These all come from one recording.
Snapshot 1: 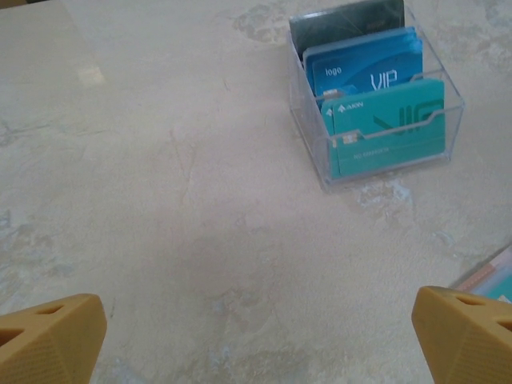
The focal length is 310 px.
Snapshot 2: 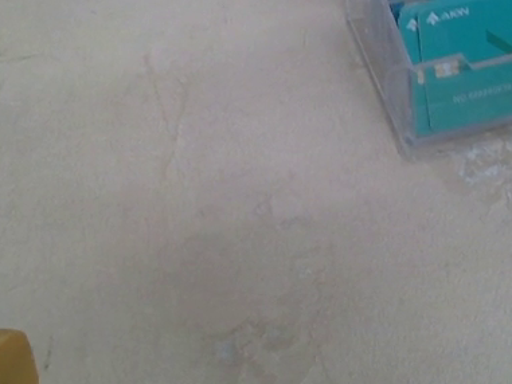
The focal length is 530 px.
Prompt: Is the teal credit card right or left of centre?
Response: Right.

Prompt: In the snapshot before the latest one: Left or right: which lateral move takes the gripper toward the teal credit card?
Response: Right.

